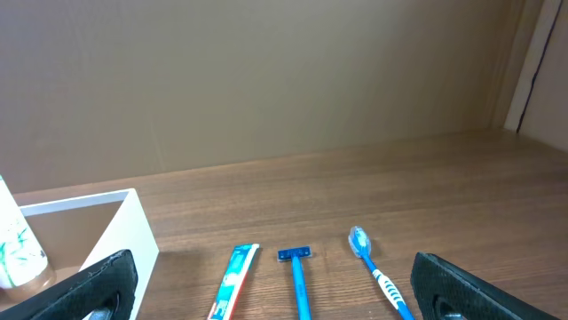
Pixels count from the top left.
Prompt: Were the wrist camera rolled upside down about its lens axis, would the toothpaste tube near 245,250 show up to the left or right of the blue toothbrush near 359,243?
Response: Right.

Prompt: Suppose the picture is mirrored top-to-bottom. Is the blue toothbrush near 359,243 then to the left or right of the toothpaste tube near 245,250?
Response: Right.

